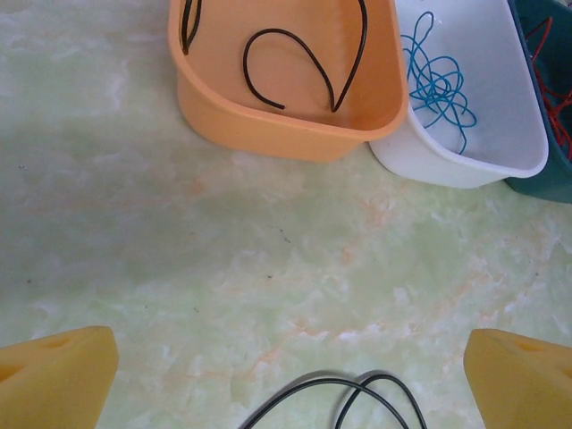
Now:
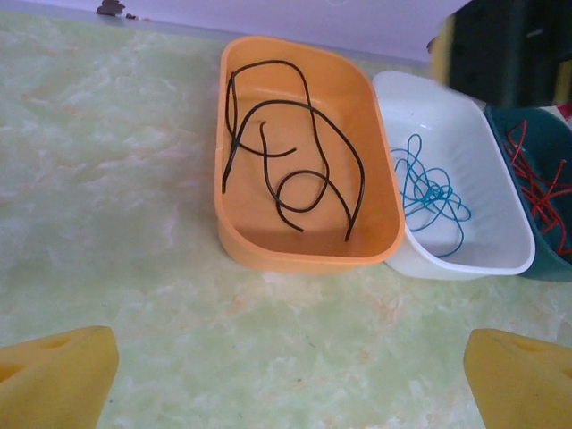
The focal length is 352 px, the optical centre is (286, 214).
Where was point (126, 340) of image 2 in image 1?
[52, 212]
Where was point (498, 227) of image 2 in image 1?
[506, 132]
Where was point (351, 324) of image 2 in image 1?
[334, 222]
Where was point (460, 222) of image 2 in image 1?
[464, 128]
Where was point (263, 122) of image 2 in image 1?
out of view
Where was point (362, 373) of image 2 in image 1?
[342, 275]
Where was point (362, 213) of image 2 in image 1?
[356, 98]
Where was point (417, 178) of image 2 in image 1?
[420, 73]
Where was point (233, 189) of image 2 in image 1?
[200, 53]
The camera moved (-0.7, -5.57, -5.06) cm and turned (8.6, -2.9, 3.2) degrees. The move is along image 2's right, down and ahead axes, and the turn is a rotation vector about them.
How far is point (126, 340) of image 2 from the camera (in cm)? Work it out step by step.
In image 1: (52, 212)
Lens distortion: small
Corrected for the turn = (52, 212) rotated by (-8.6, 2.9, -3.2) degrees = (76, 277)
Shift in y = 277 - 340 = -63 px
Pixels from centre = 277 - 214 = 63 px
Depth = (focal length · move down - pixels from centre · move ahead) / shift = (352 · (-5.57) - 63 · (-5.06)) / (-63) = (-1960.64 - (-318.78)) / (-63) = -1641.86 / (-63) = 26.1 cm
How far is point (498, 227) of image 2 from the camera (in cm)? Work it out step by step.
In image 1: (506, 132)
Lens distortion: small
Corrected for the turn = (506, 132) rotated by (-8.6, 2.9, -3.2) degrees = (522, 172)
Shift in y = 172 - 227 = -55 px
Pixels from centre = 172 - 214 = -42 px
Depth = (focal length · move down - pixels from centre · move ahead) / shift = (352 · (-5.57) - (-42) · (-5.06)) / (-55) = (-1960.64 - 212.52) / (-55) = -2173.16 / (-55) = 39.5 cm
